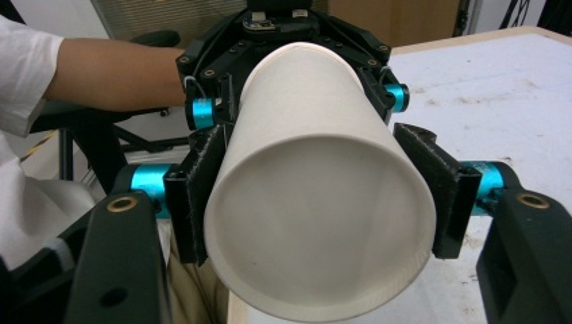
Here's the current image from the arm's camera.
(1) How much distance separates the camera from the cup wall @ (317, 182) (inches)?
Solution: 2.7 in
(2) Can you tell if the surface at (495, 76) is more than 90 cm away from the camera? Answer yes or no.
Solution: no
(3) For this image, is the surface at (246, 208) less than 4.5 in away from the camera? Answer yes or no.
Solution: yes
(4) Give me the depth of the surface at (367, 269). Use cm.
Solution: 8.0 cm
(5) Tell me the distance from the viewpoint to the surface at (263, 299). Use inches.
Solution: 3.3 in
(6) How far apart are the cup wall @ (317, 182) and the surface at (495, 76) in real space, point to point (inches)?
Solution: 18.6 in
